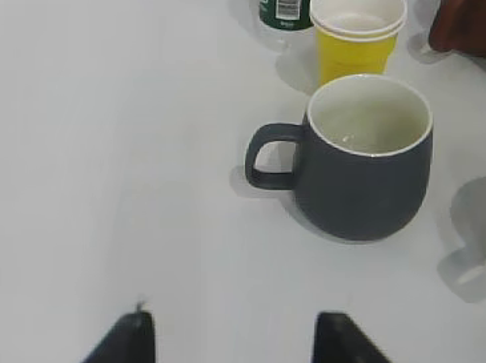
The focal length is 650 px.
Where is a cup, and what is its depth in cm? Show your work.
Position in the image: (357, 180)
Opposite edges: (308, 216), (395, 80)
Apparent size = sqrt((395 - 308)**2 + (216 - 80)**2) = 161 px
Real size ~ 10.6 cm
Distance = focal length * real size / apparent size = 650 * 10.6 / 161 = 42.8 cm
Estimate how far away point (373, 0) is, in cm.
51.7
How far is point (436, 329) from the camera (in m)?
0.394
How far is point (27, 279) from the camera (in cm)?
42.7
